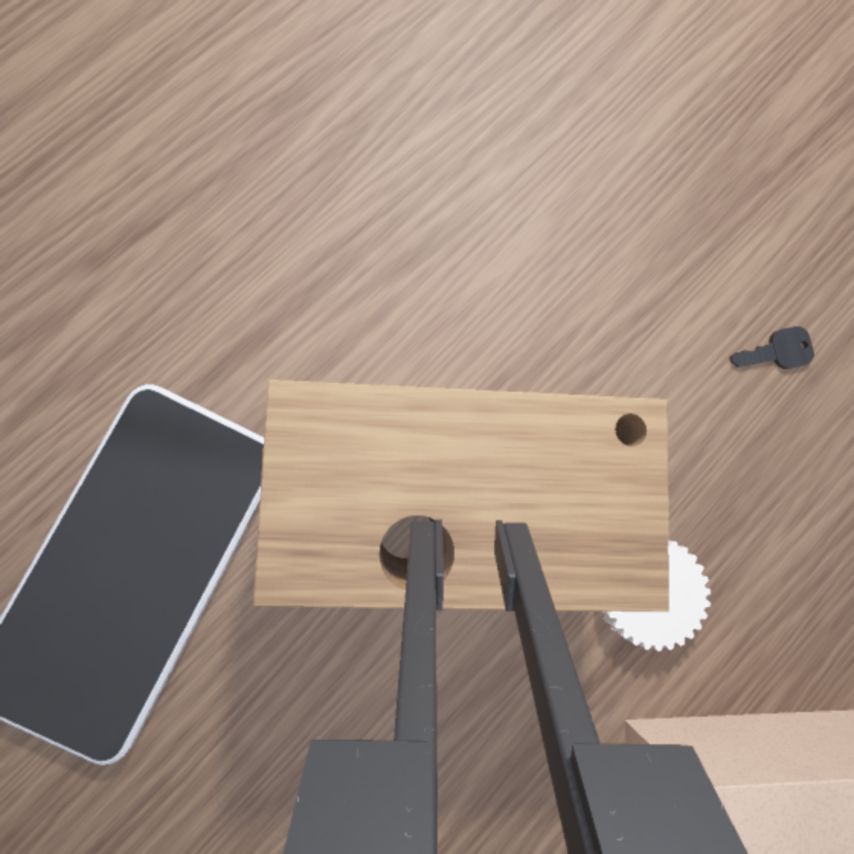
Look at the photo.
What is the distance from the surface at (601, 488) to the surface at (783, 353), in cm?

16

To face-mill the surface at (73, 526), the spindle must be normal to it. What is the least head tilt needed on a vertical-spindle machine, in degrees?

0

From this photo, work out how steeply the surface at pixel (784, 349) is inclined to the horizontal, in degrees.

1

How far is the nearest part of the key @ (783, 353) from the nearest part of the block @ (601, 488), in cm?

8

